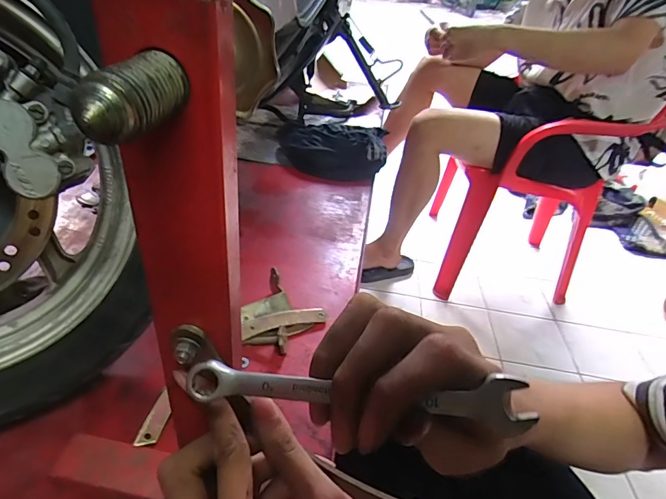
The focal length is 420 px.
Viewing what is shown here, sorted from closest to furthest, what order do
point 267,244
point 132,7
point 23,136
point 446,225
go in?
point 132,7, point 23,136, point 267,244, point 446,225

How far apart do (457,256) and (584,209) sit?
387mm

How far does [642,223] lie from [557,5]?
1.18 metres

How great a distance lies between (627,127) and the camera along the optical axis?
1.11 metres

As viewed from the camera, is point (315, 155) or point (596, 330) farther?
point (596, 330)

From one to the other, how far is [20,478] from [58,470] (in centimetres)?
5.2

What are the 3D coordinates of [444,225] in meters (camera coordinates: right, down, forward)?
(0.431, -0.096, 1.721)

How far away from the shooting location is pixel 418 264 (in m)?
1.58

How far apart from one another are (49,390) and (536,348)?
4.069 ft

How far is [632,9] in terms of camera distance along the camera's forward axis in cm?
94.1

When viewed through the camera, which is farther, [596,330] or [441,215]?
[441,215]

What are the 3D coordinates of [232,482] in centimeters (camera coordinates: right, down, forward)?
(-4.6, 10.6, 18.7)

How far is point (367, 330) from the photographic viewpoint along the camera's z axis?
167 millimetres

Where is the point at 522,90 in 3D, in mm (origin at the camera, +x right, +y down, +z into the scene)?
(554, -473, 1316)

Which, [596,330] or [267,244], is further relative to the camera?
[596,330]

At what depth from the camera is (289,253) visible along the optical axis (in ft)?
2.17

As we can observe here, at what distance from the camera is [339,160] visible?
35.59 inches

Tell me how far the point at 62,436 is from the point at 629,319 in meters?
1.96

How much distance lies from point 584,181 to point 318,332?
3.470 feet

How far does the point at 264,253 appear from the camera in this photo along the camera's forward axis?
651mm

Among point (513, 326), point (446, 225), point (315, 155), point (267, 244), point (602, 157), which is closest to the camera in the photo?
point (267, 244)

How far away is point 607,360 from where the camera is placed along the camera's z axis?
129.5 cm

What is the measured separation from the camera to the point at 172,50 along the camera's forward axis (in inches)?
4.86
